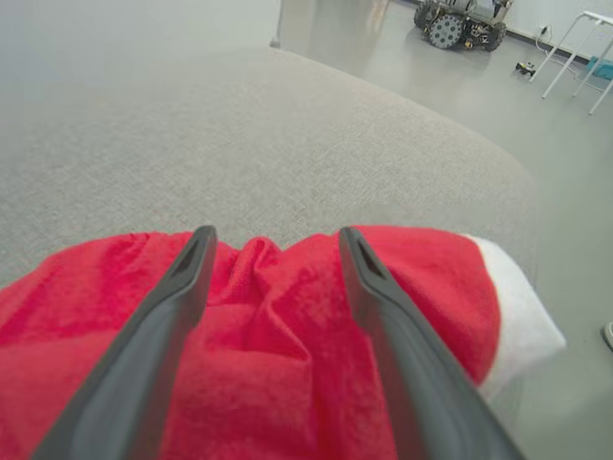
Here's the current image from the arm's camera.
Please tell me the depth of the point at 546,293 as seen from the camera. 81.1 cm.
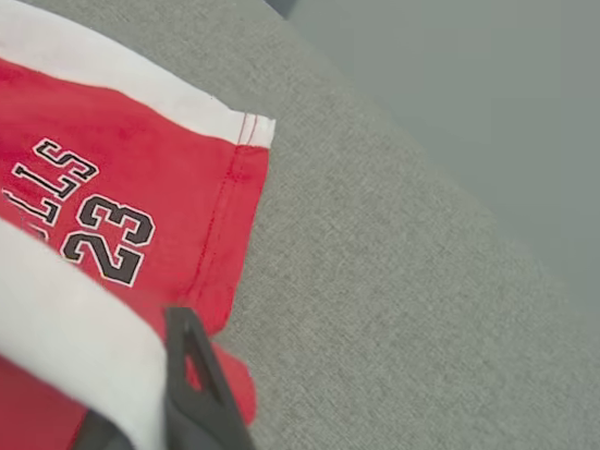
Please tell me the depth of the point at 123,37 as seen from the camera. 26.1 cm.
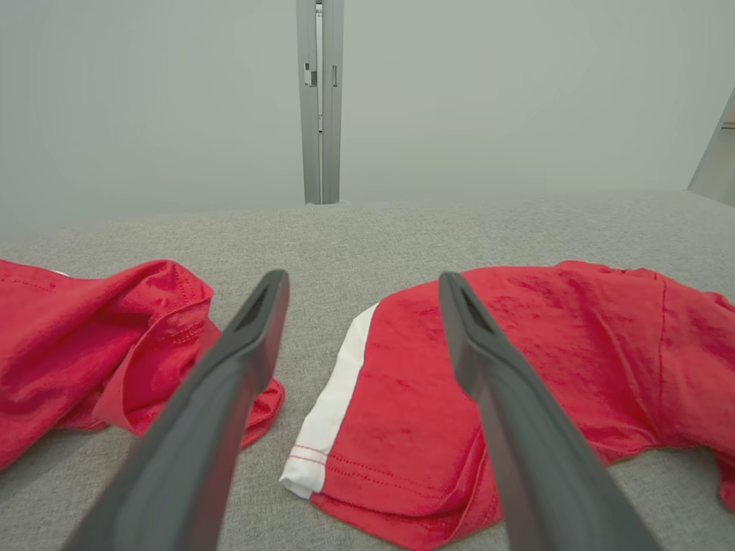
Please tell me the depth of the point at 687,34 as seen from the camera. 77.4 cm.
